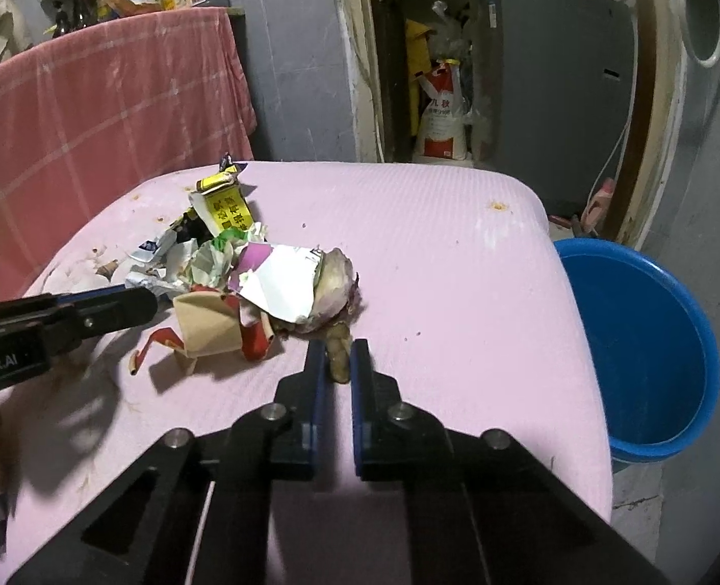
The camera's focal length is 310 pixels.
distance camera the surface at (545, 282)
142 mm.
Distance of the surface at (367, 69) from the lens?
510 mm.
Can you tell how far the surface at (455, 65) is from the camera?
1145 mm.
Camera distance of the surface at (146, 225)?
225 mm.
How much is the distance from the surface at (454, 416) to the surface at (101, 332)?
150 mm.
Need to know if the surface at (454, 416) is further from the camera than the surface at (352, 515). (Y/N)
Y.
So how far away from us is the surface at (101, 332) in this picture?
104 mm.
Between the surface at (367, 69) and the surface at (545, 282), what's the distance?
577 mm.
